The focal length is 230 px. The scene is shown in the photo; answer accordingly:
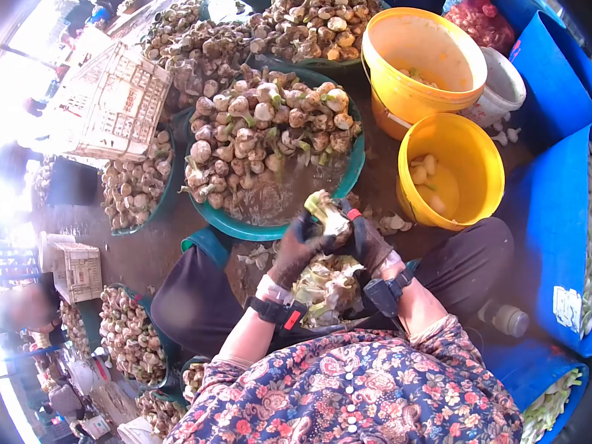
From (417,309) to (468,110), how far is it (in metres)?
0.69

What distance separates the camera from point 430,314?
1.004ft

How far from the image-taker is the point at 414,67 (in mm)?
536

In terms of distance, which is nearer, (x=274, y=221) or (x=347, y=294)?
(x=347, y=294)

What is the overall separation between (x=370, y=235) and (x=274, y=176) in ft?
1.22

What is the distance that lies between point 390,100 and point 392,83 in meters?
0.10

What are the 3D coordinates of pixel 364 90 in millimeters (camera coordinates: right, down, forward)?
(214, -409, 602)

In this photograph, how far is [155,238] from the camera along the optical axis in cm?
92.3

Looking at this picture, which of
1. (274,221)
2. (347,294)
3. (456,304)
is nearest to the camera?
(456,304)

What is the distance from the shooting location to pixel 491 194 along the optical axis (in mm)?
392

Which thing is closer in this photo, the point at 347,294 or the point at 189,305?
the point at 189,305

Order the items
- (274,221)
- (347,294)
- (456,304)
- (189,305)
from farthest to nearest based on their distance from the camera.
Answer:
(274,221) > (347,294) > (189,305) > (456,304)

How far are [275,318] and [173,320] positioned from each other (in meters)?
0.25

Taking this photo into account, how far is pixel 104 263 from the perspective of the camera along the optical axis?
1112mm

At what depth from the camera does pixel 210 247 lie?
575mm

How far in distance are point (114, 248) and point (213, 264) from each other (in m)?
1.06

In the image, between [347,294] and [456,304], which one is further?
[347,294]

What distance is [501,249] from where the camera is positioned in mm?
282

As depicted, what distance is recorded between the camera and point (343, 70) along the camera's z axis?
559mm

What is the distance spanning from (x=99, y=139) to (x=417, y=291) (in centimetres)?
83.8

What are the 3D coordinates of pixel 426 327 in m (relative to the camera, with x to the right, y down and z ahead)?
(0.215, 0.170, 0.299)

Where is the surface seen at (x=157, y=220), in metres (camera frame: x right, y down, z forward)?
(-0.658, -0.011, 0.943)

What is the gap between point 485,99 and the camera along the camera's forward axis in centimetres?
44.5
